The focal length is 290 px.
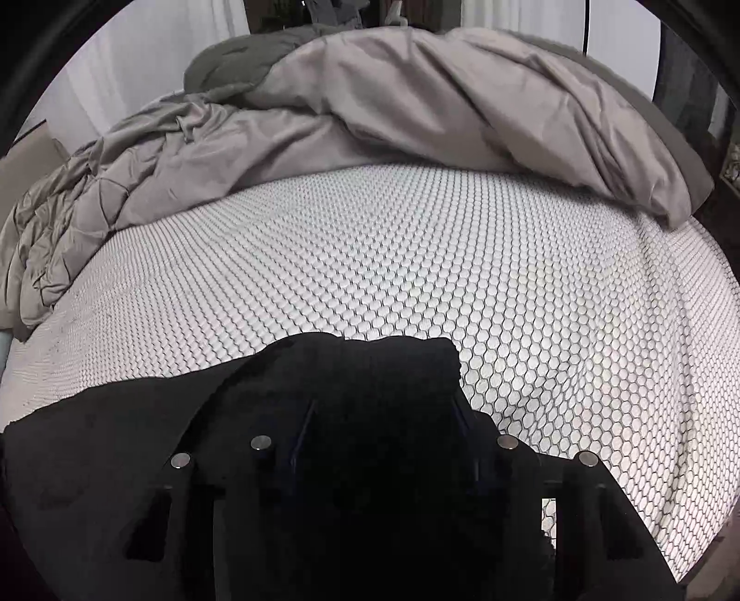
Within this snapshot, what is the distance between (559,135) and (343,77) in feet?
0.938

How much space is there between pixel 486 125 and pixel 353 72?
190 mm

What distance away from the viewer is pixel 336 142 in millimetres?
359

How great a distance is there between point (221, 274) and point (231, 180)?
0.216m

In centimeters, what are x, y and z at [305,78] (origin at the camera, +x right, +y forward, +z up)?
(-11.2, 31.1, 35.9)

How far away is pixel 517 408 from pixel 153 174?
67.3cm

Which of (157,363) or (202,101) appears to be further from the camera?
(202,101)

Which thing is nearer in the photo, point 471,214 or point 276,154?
point 471,214

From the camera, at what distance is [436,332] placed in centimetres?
19.4

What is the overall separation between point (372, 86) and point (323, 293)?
0.290m

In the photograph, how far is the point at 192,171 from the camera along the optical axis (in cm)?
36.3

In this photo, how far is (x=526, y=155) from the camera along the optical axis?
28.1cm

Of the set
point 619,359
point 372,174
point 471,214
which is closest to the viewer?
point 619,359

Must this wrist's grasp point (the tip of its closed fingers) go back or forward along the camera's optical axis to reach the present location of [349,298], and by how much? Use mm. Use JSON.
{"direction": "forward", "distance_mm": 89}

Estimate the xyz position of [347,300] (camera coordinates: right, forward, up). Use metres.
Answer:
(-0.025, 0.217, 0.012)

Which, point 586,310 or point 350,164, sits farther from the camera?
point 350,164

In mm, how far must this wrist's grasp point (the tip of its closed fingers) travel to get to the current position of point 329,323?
92

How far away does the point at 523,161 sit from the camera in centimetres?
29.2

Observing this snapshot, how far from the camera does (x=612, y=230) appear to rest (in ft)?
0.801

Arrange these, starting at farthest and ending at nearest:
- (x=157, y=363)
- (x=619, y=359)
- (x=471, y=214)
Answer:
(x=471, y=214) → (x=157, y=363) → (x=619, y=359)

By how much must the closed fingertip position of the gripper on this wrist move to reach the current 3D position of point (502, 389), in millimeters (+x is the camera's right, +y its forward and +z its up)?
(76, 35, -9)

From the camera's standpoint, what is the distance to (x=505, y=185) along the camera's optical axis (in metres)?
0.313

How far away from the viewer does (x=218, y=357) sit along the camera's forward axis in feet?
0.645

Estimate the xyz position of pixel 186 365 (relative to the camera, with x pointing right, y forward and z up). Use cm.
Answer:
(-15.8, 19.4, -4.0)

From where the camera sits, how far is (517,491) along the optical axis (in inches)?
2.26

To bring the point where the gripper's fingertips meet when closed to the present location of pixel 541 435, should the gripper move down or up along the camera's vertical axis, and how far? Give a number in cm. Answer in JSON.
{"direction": "down", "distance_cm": 3.5}

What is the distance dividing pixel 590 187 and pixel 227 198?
52.3 cm
